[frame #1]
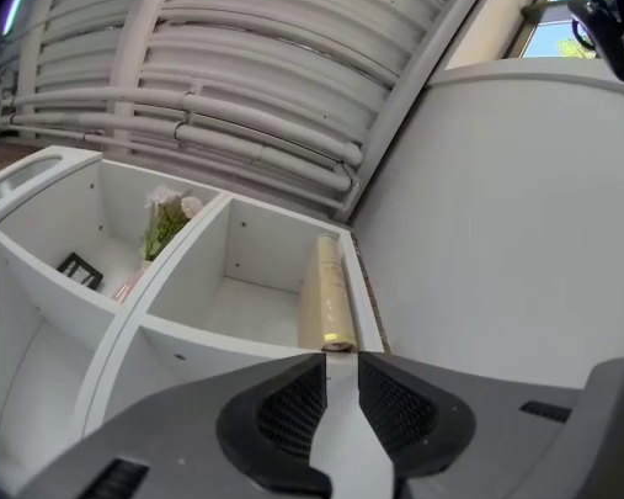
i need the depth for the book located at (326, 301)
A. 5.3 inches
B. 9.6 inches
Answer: B.
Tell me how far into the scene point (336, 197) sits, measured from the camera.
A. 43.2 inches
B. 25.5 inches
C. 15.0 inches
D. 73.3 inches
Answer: A.
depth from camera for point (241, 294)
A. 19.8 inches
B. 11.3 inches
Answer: A.
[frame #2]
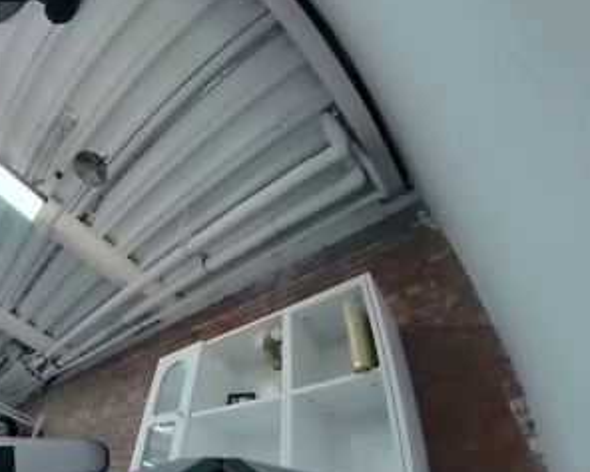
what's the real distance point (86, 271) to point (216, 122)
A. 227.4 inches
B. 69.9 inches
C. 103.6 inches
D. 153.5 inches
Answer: B.
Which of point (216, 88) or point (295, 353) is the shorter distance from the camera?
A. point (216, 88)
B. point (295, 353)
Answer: B.
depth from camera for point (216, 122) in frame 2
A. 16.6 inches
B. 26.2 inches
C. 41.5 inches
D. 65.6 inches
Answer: D.
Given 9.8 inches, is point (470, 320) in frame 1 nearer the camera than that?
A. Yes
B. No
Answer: B.
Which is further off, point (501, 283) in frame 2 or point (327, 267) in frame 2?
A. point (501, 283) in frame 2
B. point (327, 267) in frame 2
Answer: B.
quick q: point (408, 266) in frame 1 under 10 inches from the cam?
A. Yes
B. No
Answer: B.
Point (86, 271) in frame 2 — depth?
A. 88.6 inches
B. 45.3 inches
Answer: A.
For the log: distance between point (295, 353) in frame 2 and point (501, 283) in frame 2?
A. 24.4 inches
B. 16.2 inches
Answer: A.
